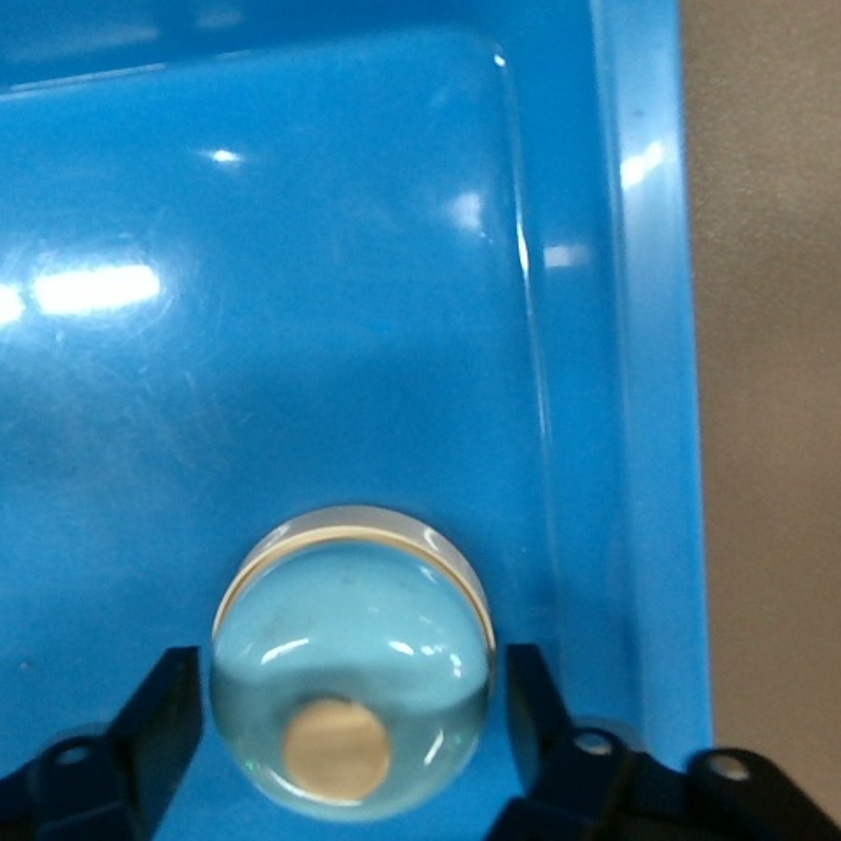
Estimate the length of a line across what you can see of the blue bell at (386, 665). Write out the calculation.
Physical size ≈ 5.8 cm
Edges: (213, 655), (494, 672)
Size in pixels = sqrt((494 - 213)^2 + (672 - 655)^2) = 282 px
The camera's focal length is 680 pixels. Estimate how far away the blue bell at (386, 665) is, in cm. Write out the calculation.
Distance = focal length * physical size / size in pixels = 680 * 5.8 / 282 = 14.0 cm
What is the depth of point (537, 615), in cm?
15.9
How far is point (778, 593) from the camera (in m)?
0.161
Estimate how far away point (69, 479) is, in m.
0.158
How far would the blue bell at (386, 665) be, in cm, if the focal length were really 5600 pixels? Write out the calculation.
Distance = focal length * physical size / size in pixels = 5600 * 5.8 / 282 = 115.2 cm
